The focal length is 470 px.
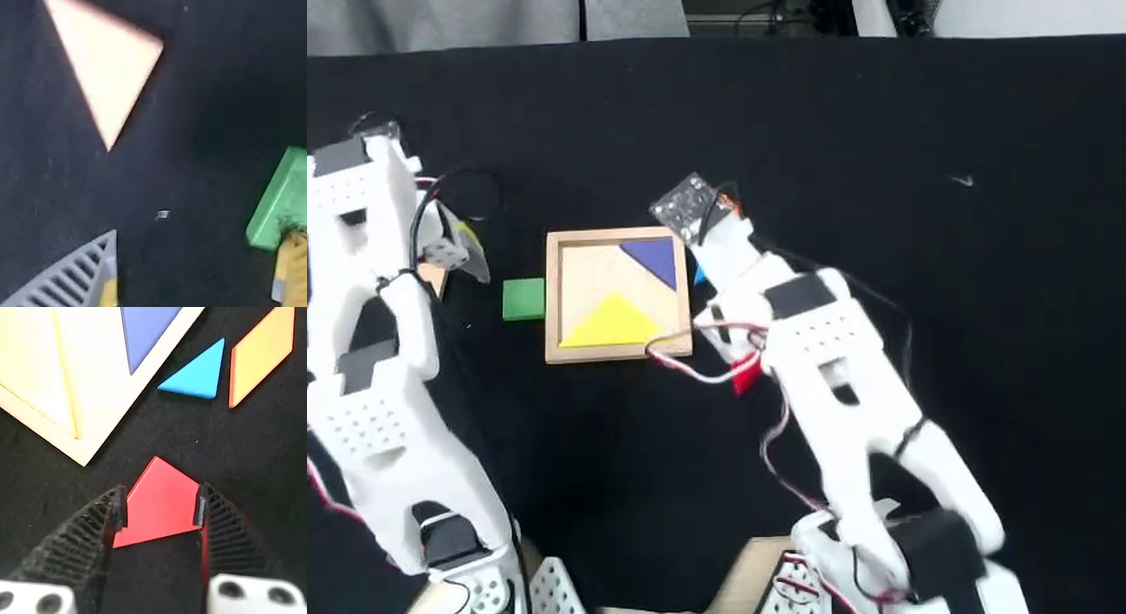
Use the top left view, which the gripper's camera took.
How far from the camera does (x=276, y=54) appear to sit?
13.6cm

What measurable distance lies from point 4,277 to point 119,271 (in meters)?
0.04

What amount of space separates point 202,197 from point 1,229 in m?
0.07

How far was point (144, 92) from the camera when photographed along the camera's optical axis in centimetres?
14.0

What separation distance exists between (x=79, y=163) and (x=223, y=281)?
0.227 ft

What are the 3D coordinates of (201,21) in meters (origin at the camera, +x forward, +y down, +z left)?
(0.131, -0.036, -0.013)

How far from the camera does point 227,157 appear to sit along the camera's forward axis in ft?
0.48

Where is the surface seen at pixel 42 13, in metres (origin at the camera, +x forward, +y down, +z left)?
(0.130, -0.038, 0.031)

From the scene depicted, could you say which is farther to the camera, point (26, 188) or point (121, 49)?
point (26, 188)

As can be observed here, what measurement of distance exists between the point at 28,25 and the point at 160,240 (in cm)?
8.0

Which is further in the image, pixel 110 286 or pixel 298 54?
pixel 298 54

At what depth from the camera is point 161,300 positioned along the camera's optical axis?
0.17m

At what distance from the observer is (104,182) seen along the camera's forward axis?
5.85 inches

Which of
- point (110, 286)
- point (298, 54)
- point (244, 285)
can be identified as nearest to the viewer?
point (110, 286)

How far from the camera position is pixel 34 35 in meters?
0.13

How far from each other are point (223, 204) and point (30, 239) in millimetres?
66

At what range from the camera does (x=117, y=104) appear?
0.438 feet

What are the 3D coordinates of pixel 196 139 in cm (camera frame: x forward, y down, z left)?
(14.6, -0.4, -1.3)

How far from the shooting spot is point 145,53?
126 mm

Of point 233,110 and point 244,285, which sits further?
point 244,285

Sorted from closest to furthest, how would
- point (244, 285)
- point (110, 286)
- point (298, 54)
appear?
point (110, 286), point (298, 54), point (244, 285)

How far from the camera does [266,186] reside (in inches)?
6.00
